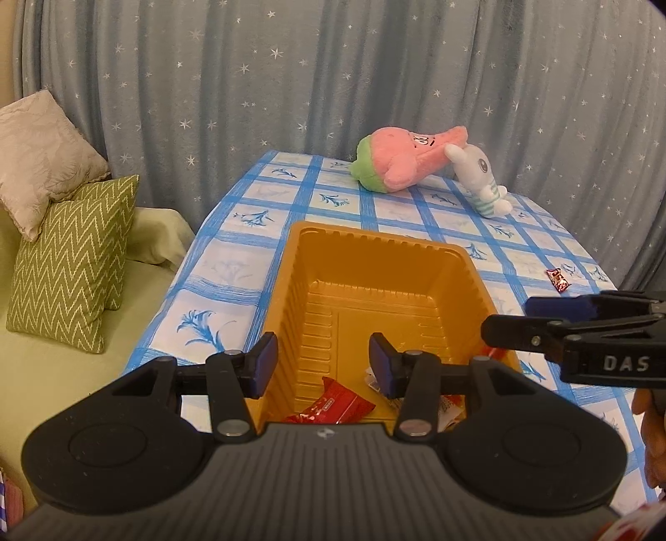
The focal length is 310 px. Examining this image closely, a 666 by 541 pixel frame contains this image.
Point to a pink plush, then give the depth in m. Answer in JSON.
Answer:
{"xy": [400, 162], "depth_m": 0.539}

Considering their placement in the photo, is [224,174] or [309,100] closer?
[309,100]

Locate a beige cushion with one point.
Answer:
(42, 154)

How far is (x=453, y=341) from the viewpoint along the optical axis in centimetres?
30.6

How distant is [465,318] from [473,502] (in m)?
0.294

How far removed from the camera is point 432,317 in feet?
1.143

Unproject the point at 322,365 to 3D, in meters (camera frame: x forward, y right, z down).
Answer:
(0.280, -0.002, 0.095)

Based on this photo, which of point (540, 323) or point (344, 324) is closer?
point (540, 323)

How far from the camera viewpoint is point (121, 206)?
0.677 metres

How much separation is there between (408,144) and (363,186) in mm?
132

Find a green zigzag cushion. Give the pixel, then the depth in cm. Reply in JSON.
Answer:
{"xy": [71, 266], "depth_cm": 54.7}

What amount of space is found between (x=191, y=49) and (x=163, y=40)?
12.9 cm

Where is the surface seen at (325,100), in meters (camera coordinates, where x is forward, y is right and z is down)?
(0.740, 0.002, -0.430)

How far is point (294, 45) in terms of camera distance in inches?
25.19

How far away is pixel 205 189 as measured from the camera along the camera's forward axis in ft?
2.909

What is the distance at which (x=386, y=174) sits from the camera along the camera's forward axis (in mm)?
531

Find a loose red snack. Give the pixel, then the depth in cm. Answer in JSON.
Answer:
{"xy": [558, 280], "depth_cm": 43.0}

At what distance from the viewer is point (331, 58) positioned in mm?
669

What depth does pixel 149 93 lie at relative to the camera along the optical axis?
734mm

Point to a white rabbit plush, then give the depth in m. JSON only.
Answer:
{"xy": [483, 179], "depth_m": 0.540}

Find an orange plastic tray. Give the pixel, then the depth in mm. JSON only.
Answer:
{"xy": [377, 266], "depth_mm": 364}

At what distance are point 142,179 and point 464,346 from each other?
103.7cm
